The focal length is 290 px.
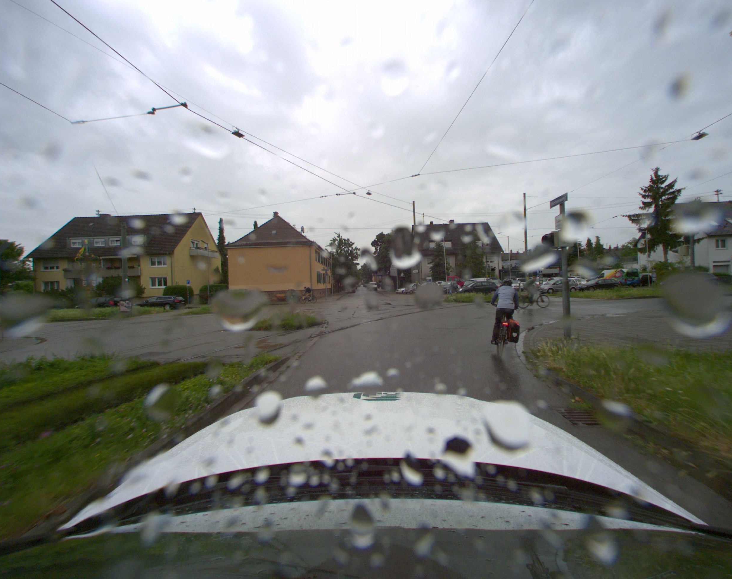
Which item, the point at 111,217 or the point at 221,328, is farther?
the point at 111,217

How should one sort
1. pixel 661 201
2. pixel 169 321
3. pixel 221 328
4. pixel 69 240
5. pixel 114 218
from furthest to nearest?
pixel 114 218 → pixel 69 240 → pixel 661 201 → pixel 169 321 → pixel 221 328

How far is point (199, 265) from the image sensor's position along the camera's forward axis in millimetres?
44114

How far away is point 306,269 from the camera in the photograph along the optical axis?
34.8 meters

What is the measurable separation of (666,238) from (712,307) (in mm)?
32169

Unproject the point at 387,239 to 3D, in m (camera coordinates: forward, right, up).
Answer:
(51.51, 4.04, 8.88)

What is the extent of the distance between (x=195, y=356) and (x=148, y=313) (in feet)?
66.7

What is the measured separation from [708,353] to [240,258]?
36.6 metres

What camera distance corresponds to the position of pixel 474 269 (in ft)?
167

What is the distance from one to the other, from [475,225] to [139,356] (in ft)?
204

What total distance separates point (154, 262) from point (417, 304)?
121 ft

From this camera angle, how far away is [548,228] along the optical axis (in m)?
7.40

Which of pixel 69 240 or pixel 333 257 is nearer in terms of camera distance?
pixel 69 240

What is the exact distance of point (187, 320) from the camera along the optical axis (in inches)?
647

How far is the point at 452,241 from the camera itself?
54953 mm

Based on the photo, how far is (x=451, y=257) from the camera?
54.7 m

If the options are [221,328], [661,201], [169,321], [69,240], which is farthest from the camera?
[69,240]

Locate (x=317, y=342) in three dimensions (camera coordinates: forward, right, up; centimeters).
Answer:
(795, -132, -141)

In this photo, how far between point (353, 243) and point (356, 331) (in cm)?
4993

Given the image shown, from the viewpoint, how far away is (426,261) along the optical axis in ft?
180

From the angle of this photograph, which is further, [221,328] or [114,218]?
[114,218]

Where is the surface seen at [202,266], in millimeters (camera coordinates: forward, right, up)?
(44749, -25083, 3502)

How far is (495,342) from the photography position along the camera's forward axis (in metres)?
6.32
